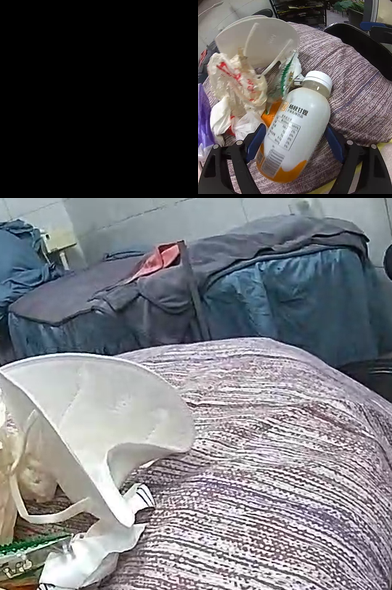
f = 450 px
Which of these two is further from the camera: pixel (43, 307), pixel (234, 252)?

Pixel (43, 307)

Which of these two is further from the camera: pixel (116, 223), pixel (202, 210)?

Pixel (116, 223)

Tell me if pixel (101, 418) is beyond 0.5 m from the camera.

Nope

What distance separates pixel (27, 527) from the camera? (in m)

Approximately 0.235 m

If I'm looking through this camera, how far away is pixel (204, 537)? (in m)

Approximately 0.210 m

